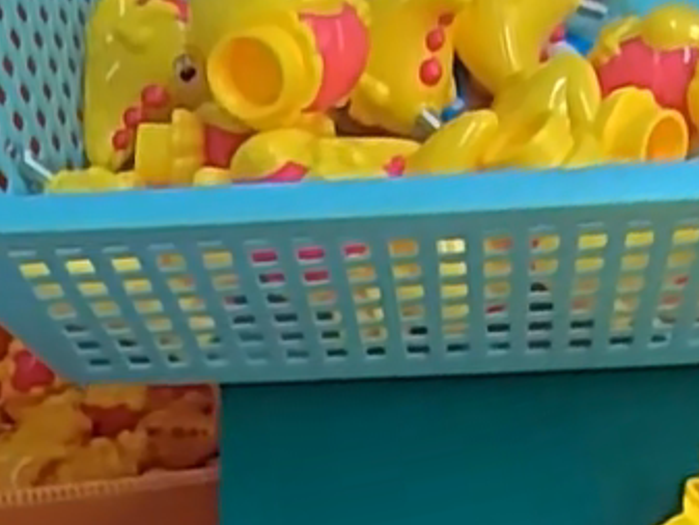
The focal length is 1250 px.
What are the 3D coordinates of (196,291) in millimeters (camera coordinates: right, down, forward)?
(-41, 8, 340)

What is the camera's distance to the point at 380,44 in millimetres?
412

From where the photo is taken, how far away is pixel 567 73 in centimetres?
40.2

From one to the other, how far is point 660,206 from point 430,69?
0.146 metres

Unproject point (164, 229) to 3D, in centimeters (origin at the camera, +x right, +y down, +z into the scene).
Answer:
(-4.3, -0.8, 29.5)

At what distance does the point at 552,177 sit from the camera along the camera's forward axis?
286 millimetres

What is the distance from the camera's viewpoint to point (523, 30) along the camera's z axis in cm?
43.6

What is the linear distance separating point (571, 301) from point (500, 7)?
0.128 meters

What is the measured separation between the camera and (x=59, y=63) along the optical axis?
1.411 ft

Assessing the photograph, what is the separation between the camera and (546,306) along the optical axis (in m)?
0.349

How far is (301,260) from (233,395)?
0.274 ft

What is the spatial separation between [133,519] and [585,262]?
188 mm

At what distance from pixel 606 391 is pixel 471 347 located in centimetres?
4.7

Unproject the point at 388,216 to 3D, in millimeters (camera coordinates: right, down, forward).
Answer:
(9, -11, 289)

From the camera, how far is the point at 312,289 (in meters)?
0.341

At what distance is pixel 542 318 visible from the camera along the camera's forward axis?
0.355m

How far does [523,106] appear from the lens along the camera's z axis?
390 millimetres

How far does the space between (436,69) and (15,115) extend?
13.6 centimetres
